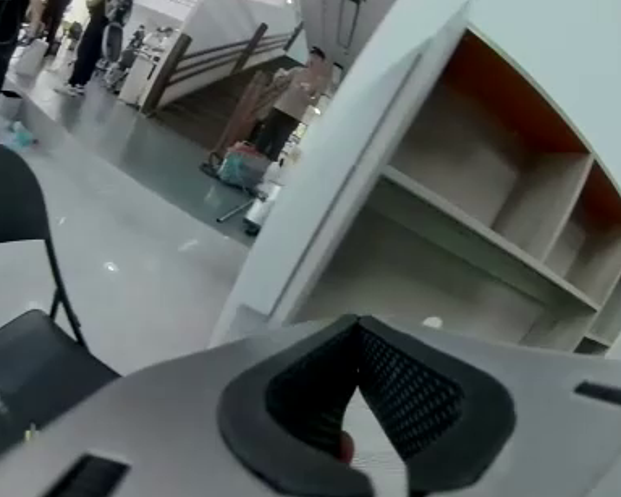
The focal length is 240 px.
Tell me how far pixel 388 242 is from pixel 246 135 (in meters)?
3.564

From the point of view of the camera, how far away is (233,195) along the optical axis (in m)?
2.442

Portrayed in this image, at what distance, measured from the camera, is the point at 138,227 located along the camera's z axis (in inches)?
67.47

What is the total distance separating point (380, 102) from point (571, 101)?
0.462m

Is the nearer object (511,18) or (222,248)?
(511,18)

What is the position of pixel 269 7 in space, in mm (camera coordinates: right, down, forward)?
(-960, -4145, 3086)

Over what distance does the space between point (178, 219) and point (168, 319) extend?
27.91 inches

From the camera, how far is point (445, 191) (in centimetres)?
38.6

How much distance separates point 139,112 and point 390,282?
14.341 feet

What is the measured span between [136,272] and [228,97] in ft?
12.217

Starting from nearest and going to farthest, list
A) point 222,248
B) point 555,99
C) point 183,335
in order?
point 555,99 → point 183,335 → point 222,248

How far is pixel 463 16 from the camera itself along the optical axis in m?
0.172

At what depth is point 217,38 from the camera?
3161mm

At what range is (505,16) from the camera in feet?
0.776

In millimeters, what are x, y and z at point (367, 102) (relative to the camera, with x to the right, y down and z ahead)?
(87, -236, 342)

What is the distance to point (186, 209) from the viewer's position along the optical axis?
1.706 meters

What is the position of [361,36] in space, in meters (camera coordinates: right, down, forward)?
(0.603, -2.955, 2.574)

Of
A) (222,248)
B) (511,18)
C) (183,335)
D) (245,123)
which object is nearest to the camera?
(511,18)

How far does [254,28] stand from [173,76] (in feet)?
5.641

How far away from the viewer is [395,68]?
1.024ft

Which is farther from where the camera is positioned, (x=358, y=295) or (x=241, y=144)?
(x=241, y=144)

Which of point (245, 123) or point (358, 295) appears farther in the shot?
point (245, 123)

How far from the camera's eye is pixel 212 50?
10.954ft
